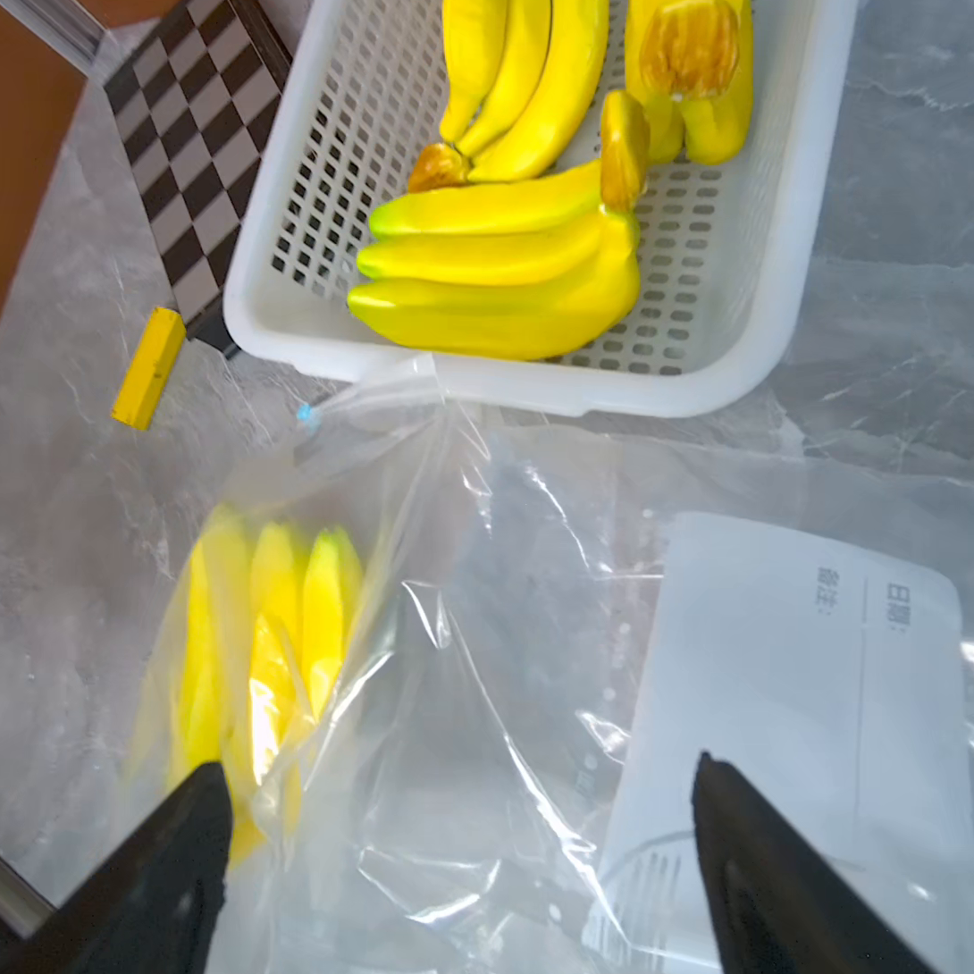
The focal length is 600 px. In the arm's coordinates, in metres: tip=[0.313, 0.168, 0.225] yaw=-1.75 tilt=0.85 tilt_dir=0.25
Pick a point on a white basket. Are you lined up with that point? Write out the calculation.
White basket: at (728, 222)
Going straight down, the gripper lands at: (661, 700)
Offset right in the image ≈ 0.052 m
Offset up in the image ≈ 0.221 m
Image right, in the arm's axes = (cos(yaw), sin(yaw)) = (cos(-1.75), sin(-1.75)) = (-0.178, -0.984)
Image up, in the arm's axes = (-sin(yaw), cos(yaw)) = (0.984, -0.178)
Move = offset right × image right + offset up × image up = 0.052 × (-0.178, -0.984) + 0.221 × (0.984, -0.178) = (0.208, -0.091) m
Goal = tip + move = (0.313, 0.168) + (0.208, -0.091) = (0.521, 0.077) m
Length of the move = √(0.208² + (-0.091)²) = 0.227 m
Lined up (within 0.02 m)? 0.227 ≥ 0.02, so no
